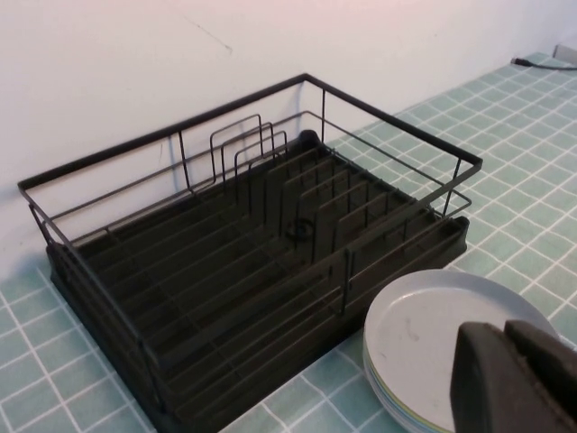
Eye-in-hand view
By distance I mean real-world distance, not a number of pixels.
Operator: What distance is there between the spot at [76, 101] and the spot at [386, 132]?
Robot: Looks like 498 mm.
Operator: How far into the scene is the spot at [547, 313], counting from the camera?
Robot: I'd say 591 mm.
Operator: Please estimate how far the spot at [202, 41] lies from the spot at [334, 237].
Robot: roughly 273 mm
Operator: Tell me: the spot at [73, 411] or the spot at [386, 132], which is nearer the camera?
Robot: That's the spot at [73, 411].
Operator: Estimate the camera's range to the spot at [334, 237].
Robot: Close to 659 mm.
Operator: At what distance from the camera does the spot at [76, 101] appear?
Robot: 574 mm, roughly.
